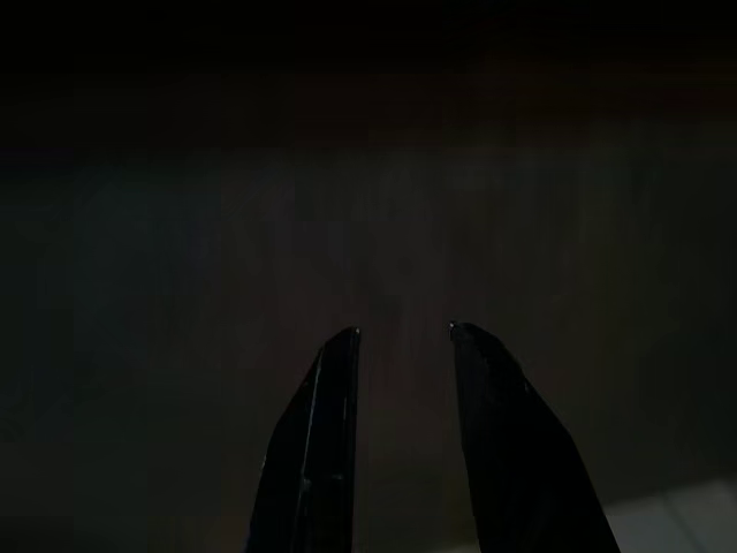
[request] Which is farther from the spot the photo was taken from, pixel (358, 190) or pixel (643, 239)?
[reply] Pixel (643, 239).
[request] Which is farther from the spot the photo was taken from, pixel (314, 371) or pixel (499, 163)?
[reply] Pixel (499, 163).
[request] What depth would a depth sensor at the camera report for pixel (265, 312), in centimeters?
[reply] 32.3 centimeters.
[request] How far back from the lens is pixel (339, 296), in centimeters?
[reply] 32.8 centimeters.
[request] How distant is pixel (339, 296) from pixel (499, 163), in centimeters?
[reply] 13.9 centimeters.
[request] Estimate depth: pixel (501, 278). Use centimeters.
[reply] 34.9 centimeters.
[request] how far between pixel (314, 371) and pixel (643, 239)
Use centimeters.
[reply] 35.0 centimeters.
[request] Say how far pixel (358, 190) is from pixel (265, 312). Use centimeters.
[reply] 11.2 centimeters.
